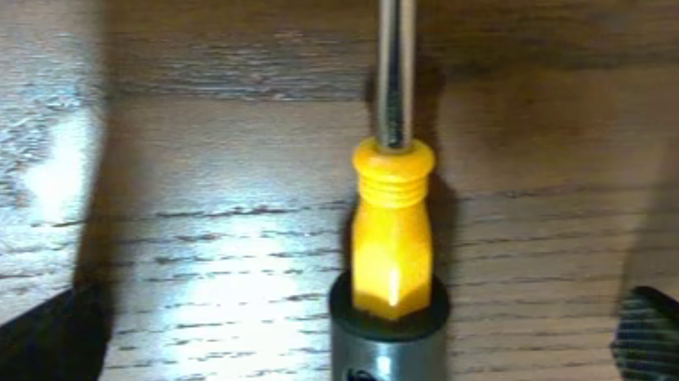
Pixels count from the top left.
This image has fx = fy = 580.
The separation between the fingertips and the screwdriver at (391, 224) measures 0.028 m.
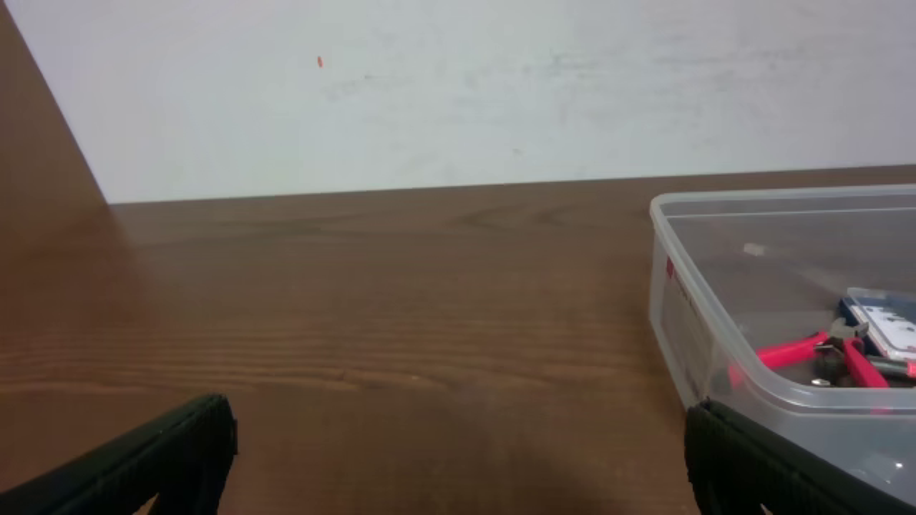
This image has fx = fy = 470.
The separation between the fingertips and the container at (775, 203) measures 0.316 m.
